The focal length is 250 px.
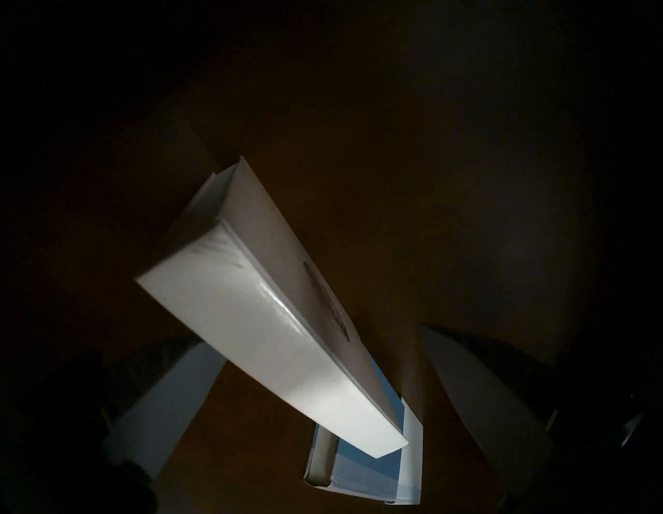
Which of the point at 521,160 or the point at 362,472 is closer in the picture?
the point at 521,160

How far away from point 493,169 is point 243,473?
0.289m

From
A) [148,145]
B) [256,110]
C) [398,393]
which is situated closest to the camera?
[148,145]

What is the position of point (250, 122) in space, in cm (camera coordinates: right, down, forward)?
(-6.1, -10.2, 18.0)

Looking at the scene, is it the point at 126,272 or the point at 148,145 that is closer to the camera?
the point at 126,272

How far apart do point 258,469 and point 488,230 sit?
27.0cm

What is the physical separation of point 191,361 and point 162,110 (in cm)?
18.6

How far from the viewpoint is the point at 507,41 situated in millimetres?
114

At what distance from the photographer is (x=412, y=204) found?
202 millimetres

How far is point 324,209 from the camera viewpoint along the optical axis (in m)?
0.222

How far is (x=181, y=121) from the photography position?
0.179 m

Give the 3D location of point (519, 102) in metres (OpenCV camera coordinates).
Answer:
(0.121, -0.100, 0.136)

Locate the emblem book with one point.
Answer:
(268,322)

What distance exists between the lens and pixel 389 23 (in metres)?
0.124

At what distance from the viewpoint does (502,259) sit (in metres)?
0.221

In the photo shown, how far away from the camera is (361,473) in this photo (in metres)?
0.252

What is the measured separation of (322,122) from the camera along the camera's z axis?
172 mm

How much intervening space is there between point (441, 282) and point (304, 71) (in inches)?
8.77
